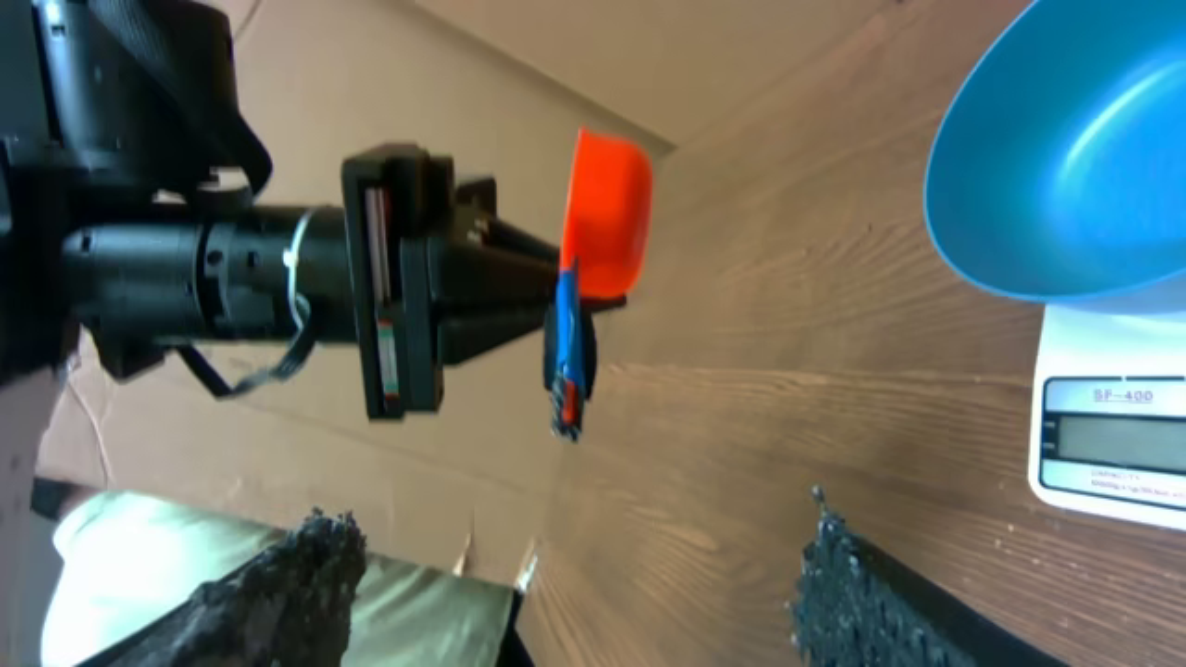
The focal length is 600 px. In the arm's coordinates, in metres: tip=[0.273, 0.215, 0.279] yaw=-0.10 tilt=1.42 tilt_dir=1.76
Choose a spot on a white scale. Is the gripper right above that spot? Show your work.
White scale: pixel (1109, 377)
Going straight down, the gripper lands: right of the picture
Offset right in the picture ~ 0.012 m, ignoring height (the point only appears left of the landing spot because of the viewpoint)
Offset up in the picture ~ 0.145 m
Picture right, in the arm's axes = (cos(yaw), sin(yaw)) = (cos(-0.10), sin(-0.10)) = (0.995, -0.100)
Picture up, in the arm's axes = (-sin(yaw), cos(yaw)) = (0.100, 0.995)
Move = offset right * picture right + offset up * picture up = 0.012 * (0.995, -0.100) + 0.145 * (0.100, 0.995) = (0.026, 0.143) m
Goal = tip + move = (0.273, 0.215) + (0.026, 0.143) = (0.299, 0.358) m
Distance to move = sqrt(0.026**2 + 0.143**2) = 0.145 m
Lined up (within 0.02 m)? 0.145 >= 0.02, so no
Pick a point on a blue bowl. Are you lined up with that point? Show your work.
Blue bowl: pixel (1057, 169)
Going straight down, the gripper lands: right of the picture
Offset right in the picture ~ 0.061 m, ignoring height (the point only appears left of the landing spot because of the viewpoint)
Offset up in the picture ~ 0.238 m
Picture right, in the arm's axes = (cos(yaw), sin(yaw)) = (cos(-0.10), sin(-0.10)) = (0.995, -0.100)
Picture up, in the arm's axes = (-sin(yaw), cos(yaw)) = (0.100, 0.995)
Move = offset right * picture right + offset up * picture up = 0.061 * (0.995, -0.100) + 0.238 * (0.100, 0.995) = (0.084, 0.231) m
Goal = tip + move = (0.273, 0.215) + (0.084, 0.231) = (0.357, 0.446) m
Distance to move = sqrt(0.084**2 + 0.231**2) = 0.246 m
Lined up (within 0.02 m)? 0.246 >= 0.02, so no
